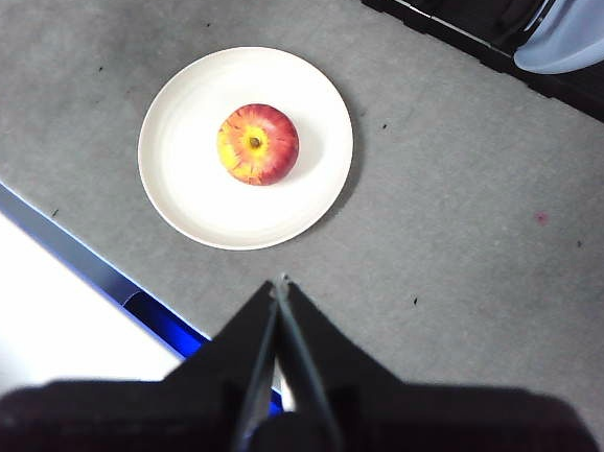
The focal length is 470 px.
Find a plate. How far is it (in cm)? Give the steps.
Pixel: (224, 212)
Edges: (138, 148), (351, 148)
Span in the image = 351 - 138 = 213 px
True span: about 19.8 cm
Depth = focal length * true span / span in the image = 470 * 19.8 / 213 = 43.7 cm
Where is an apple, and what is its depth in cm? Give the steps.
Pixel: (258, 139)
Edges: (229, 116), (287, 173)
Span in the image = sqrt((287 - 229)^2 + (173 - 116)^2) = 81 px
True span: about 6.9 cm
Depth = focal length * true span / span in the image = 470 * 6.9 / 81 = 40.0 cm
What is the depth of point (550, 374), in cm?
38.3
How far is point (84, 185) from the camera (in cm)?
46.4
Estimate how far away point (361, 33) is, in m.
0.48
